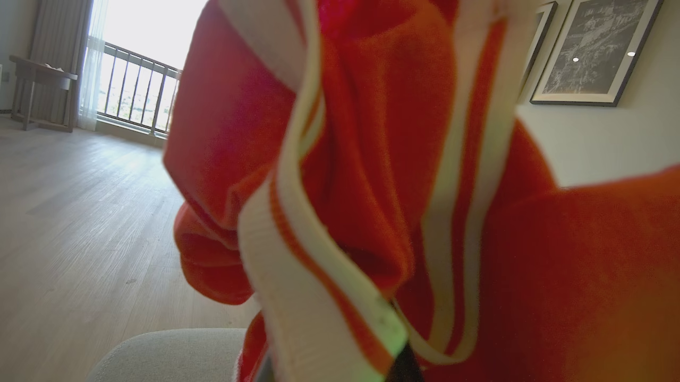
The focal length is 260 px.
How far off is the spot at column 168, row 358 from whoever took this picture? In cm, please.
Its depth is about 35.3 centimetres.

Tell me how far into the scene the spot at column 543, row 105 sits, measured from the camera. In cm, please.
It's about 136.0 centimetres away.

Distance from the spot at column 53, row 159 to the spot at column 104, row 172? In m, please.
The distance is about 0.320 metres.

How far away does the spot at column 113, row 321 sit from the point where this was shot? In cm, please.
Estimated at 76.9 centimetres.

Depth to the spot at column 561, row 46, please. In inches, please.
It's about 52.5 inches away.

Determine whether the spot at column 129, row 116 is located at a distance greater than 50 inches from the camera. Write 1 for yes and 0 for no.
1

